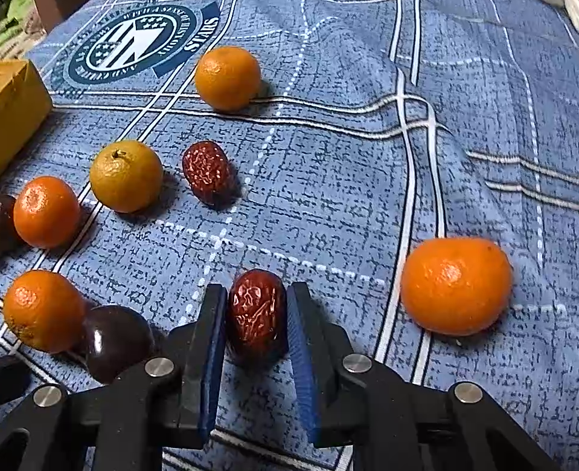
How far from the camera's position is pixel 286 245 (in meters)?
0.145

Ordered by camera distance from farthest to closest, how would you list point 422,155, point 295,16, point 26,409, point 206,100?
point 295,16, point 206,100, point 422,155, point 26,409

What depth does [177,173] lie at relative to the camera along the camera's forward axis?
171 millimetres

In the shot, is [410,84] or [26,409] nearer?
[26,409]

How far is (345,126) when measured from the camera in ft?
0.581

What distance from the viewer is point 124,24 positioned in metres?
0.279

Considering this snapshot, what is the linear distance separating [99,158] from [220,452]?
128 mm

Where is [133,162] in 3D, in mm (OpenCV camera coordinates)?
(-65, -30, 143)

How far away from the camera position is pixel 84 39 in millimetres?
276

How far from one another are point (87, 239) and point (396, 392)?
0.486 ft

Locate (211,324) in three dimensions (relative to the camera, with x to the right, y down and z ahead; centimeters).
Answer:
(-2.1, 2.5, 9.8)

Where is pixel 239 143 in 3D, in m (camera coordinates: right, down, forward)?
(-0.024, -0.045, 0.176)

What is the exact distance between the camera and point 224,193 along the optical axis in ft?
0.501

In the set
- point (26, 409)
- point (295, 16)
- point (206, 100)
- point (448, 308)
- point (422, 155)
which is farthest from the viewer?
point (295, 16)

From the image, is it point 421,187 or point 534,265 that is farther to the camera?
point 421,187

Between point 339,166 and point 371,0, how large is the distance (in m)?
0.169

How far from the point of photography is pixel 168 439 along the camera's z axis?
0.067 metres

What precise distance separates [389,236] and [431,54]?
0.132 metres

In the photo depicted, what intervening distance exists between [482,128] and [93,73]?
0.273 meters

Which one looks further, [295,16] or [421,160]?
[295,16]

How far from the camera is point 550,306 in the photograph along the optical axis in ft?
0.333

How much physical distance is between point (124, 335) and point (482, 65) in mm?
223

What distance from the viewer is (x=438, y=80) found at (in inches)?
7.37
